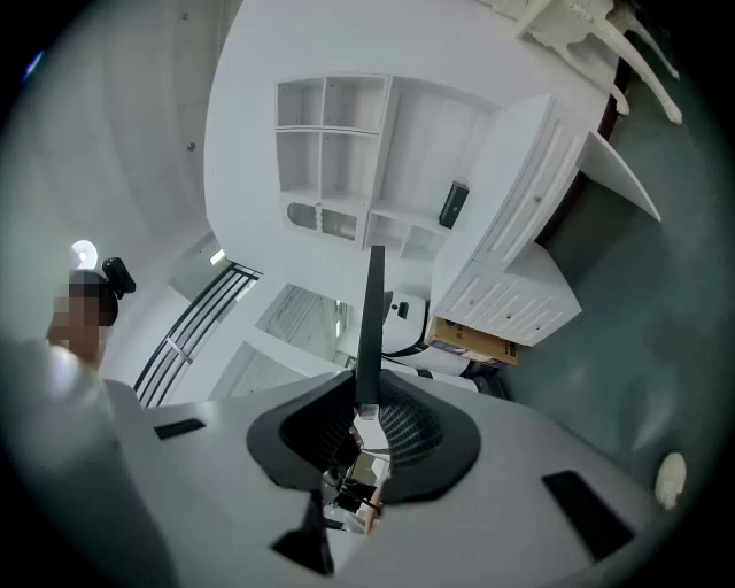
Ranking the surface at (423,301) and the surface at (500,226) by distance from the camera, which comes out farther? Reply in plain English.
Answer: The surface at (423,301) is farther.
So how far away from us is the surface at (395,165) in this picture? (Unit: centimetres) Round it. Reply in plain English.
Answer: It's roughly 91 centimeters from the lens.
Give me the depth of the surface at (511,353). (Unit: centimetres) Round it. Reply in plain English.
Answer: The camera is 94 centimeters from the surface at (511,353).
The surface at (218,294) or the surface at (431,334): which one is nearer the camera? Reply in plain English.
Answer: I'd say the surface at (431,334).
please estimate depth for the surface at (325,216)
(Unit: centimetres) Round it. Reply in plain English.
Answer: It's about 106 centimeters away.
Taking depth into account, what's the distance between the surface at (423,301) and the surface at (218,294)? (Unit: centimetres) Round it. Reply in plain English.
Answer: About 290 centimeters, straight-line.
Distance, the surface at (511,353) to the surface at (500,226)? (Unit: centimetres) Round it. Reply in plain English.
Answer: That's roughly 94 centimeters.
